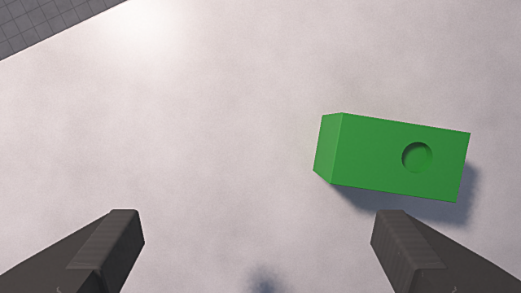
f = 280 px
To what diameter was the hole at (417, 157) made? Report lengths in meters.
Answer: Roughly 0.016 m
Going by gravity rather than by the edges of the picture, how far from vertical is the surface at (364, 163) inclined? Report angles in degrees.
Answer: Roughly 90°
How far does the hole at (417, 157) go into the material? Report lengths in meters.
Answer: Roughly 0.005 m
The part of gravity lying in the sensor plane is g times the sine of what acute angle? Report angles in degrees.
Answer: Roughly 5°
